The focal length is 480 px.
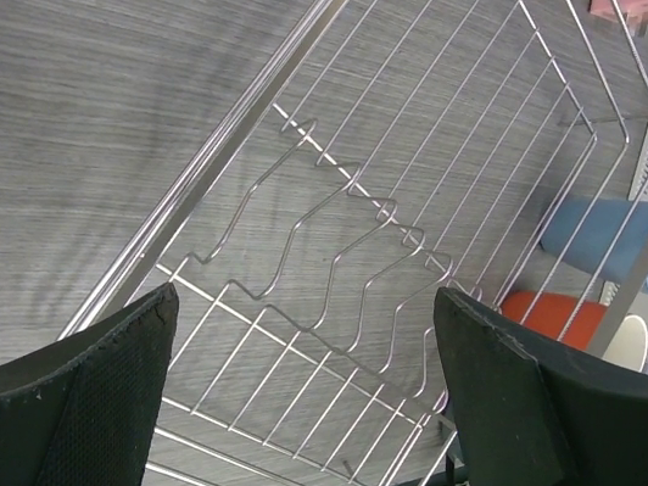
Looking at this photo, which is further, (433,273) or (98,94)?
(433,273)

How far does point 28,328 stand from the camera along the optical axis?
248mm

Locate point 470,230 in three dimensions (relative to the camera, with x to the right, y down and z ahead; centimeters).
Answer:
(12.5, -1.0, 40.7)

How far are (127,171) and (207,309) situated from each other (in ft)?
0.313

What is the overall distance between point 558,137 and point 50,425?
0.466 meters

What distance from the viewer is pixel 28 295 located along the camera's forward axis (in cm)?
24.5

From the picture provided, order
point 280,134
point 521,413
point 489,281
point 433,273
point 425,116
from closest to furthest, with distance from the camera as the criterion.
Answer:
1. point 521,413
2. point 280,134
3. point 425,116
4. point 433,273
5. point 489,281

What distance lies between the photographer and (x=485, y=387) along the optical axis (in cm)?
10.7

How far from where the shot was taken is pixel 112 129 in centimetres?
24.8

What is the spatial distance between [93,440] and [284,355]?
24.8 cm

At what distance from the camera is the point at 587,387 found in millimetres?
69

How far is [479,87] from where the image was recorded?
1.234 ft

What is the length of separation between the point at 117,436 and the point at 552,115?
44.1 cm

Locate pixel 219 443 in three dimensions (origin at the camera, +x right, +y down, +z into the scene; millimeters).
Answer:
(-70, 136, 323)

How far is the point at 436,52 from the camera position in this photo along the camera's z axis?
1.137 ft

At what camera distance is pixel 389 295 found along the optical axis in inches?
14.72

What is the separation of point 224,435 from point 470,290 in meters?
0.238

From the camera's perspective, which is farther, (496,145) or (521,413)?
(496,145)

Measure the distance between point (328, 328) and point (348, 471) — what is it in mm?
133

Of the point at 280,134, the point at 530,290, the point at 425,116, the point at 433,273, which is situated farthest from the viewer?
the point at 530,290

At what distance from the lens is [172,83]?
0.258 metres

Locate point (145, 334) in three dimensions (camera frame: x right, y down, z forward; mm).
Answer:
(-45, 23, 120)
